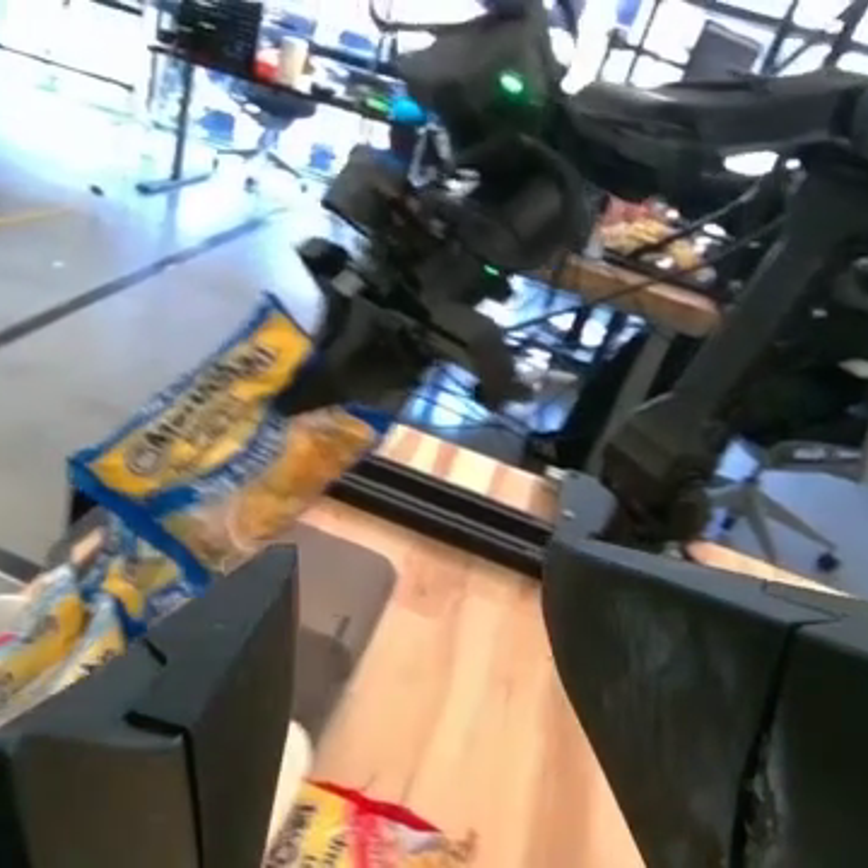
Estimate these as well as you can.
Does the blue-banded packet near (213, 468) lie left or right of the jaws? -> Left
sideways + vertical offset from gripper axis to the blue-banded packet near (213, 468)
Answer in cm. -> Left by 8.4 cm; down by 10.1 cm
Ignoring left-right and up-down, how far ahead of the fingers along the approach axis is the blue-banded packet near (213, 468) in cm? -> About 29.4 cm
